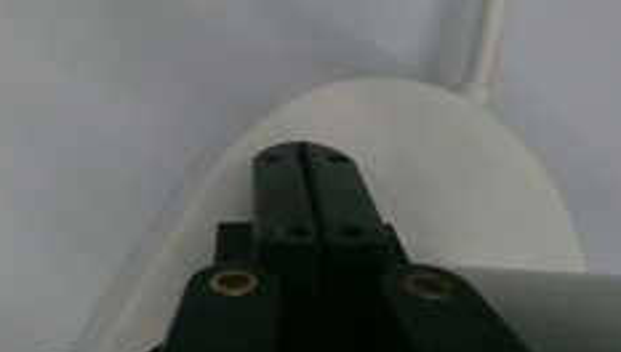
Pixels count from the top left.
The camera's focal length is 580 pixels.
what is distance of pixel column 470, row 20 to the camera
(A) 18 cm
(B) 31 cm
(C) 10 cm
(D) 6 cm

A

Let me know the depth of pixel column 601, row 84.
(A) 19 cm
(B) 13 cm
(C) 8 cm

A

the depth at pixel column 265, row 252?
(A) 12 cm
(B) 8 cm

B

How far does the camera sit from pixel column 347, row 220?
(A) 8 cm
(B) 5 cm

A

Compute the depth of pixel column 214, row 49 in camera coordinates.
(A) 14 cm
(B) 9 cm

A

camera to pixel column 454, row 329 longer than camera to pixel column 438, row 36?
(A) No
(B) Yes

A

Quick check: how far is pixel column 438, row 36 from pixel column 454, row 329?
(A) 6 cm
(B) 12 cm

B

